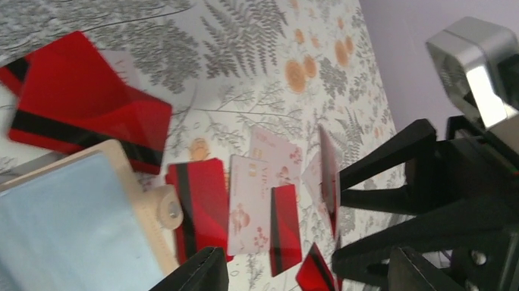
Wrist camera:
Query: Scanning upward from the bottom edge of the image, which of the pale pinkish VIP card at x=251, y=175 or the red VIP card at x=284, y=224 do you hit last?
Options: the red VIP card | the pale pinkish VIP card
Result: the pale pinkish VIP card
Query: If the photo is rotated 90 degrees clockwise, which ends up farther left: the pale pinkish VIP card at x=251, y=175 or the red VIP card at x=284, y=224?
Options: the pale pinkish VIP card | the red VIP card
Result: the red VIP card
